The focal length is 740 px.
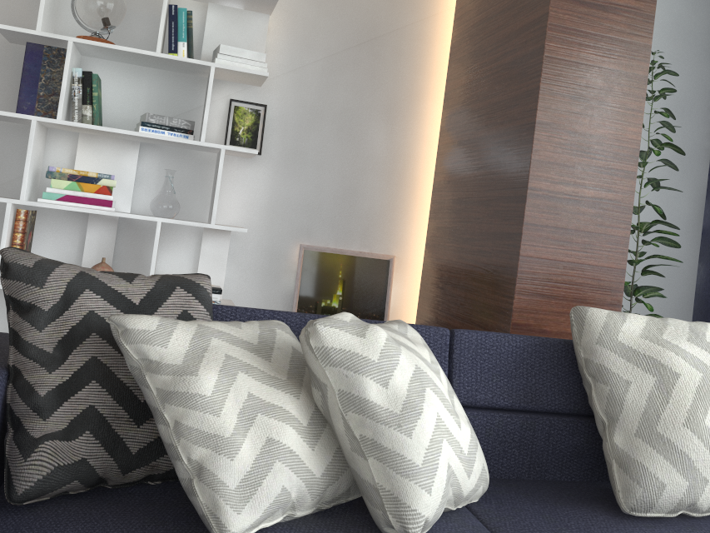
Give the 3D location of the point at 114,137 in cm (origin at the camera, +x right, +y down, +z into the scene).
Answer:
(-113, -60, 342)

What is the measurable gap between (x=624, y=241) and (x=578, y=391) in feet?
4.22

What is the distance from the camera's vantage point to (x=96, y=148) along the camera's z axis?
3.40 meters

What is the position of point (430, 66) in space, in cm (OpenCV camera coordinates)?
(40, -105, 379)

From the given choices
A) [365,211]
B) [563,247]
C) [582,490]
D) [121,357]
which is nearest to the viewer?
[121,357]

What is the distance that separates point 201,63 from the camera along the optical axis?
3.21 m

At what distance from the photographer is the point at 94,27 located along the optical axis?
10.4 feet

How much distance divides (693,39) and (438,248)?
77.8 inches

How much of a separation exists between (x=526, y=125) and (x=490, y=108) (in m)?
0.38

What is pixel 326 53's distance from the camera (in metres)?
3.65

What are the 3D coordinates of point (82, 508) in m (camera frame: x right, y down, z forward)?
(-0.42, 0.37, 1.19)

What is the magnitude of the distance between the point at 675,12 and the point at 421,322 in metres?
2.26

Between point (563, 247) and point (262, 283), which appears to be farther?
point (262, 283)

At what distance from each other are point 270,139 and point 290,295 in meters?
0.78

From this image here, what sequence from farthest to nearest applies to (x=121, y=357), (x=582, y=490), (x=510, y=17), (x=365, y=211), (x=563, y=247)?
(x=365, y=211), (x=510, y=17), (x=563, y=247), (x=582, y=490), (x=121, y=357)

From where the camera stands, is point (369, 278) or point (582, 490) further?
point (369, 278)

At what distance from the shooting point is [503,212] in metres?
2.88

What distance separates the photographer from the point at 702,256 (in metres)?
4.09

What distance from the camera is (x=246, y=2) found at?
3.39 m

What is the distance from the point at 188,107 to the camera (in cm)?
352

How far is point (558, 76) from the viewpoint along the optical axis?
8.88 ft

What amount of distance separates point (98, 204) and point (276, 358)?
2.14 metres

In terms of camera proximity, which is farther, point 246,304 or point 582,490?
point 246,304
